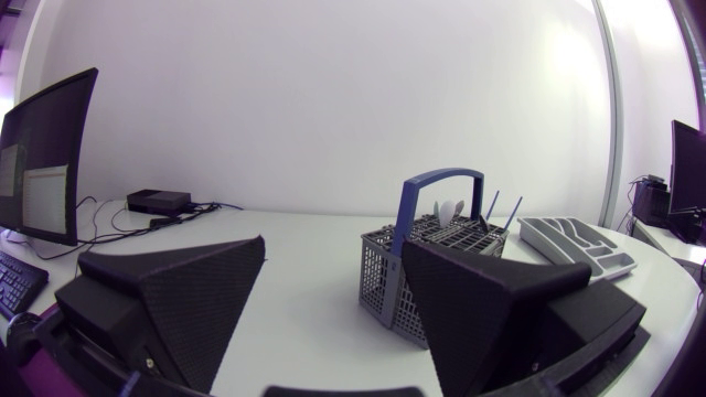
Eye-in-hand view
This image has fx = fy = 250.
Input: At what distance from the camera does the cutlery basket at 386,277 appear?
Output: It's roughly 29.3 cm from the lens.
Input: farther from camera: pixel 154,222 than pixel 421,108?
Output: Nope
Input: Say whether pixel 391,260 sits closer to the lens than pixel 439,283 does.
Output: Nope
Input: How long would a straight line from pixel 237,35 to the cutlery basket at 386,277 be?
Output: Close to 84.2 cm.
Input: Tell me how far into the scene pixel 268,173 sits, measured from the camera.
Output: Close to 78.5 cm.
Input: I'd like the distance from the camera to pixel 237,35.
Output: It's about 69.6 cm away.
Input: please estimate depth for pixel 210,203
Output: 77.0 cm.
